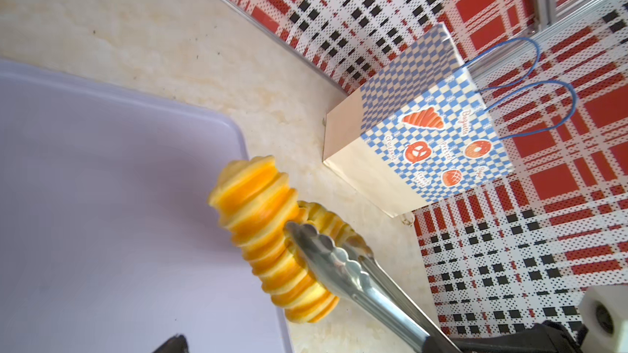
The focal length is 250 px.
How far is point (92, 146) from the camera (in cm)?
25.5
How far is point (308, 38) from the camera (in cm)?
63.5
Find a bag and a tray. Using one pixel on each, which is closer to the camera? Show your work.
Bag: pixel (413, 144), depth ≈ 47.2 cm
Tray: pixel (93, 262), depth ≈ 22.8 cm
Comparison: 22.8 < 47.2
Closer to the camera: tray
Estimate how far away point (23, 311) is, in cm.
19.0
